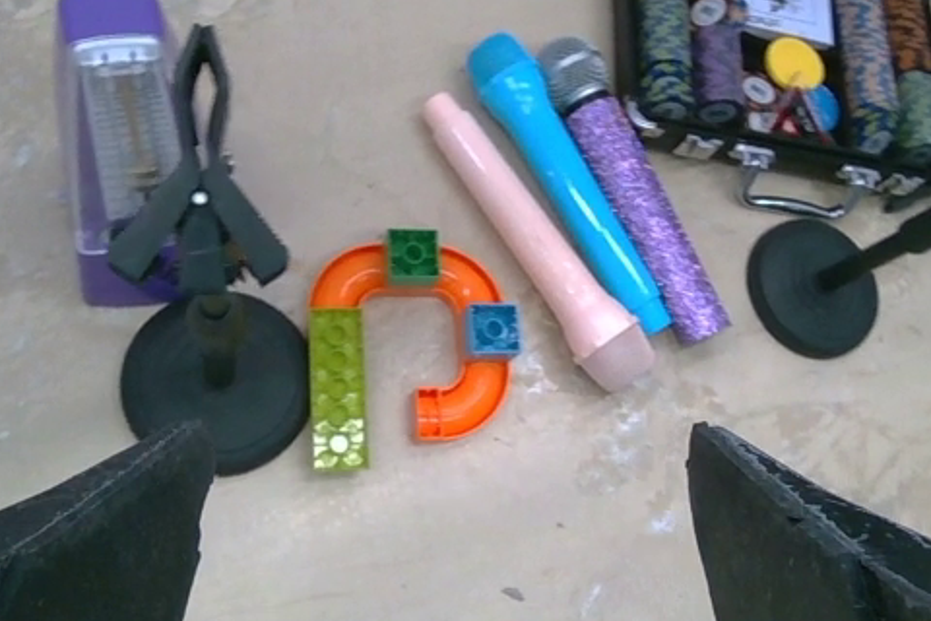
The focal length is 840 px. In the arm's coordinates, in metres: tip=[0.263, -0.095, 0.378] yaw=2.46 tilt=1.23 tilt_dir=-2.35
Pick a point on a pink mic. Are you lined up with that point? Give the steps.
Pink mic: pixel (604, 332)
Where the gripper would land if lowered straight down: (303, 564)
Gap right in the picture ≈ 0.171 m
Gap up in the picture ≈ 0.141 m
Picture right, in the arm's axes = (cos(yaw), sin(yaw)) = (cos(2.46), sin(2.46)) = (-0.777, 0.630)
Picture up, in the arm's axes = (-sin(yaw), cos(yaw)) = (-0.630, -0.777)
Move = gap right × picture right + gap up × picture up = 0.171 × (-0.777, 0.630) + 0.141 × (-0.630, -0.777) = (-0.222, -0.002) m
Target = tip + move = (0.263, -0.095) + (-0.222, -0.002) = (0.041, -0.097) m
Length of the move = √((-0.222)² + (-0.002)²) = 0.222 m
Lined up (within 0.02 m)? 0.222 ≥ 0.02, so no
